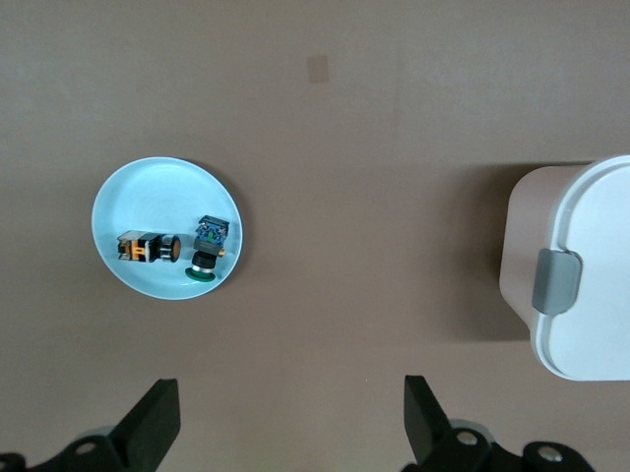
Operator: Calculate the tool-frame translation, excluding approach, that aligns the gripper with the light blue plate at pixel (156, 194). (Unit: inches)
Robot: 7.6 left and 3.6 up
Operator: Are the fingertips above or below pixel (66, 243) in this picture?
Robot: below
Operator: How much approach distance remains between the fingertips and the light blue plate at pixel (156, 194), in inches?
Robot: 12.7
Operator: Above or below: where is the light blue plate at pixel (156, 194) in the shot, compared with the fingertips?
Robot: above
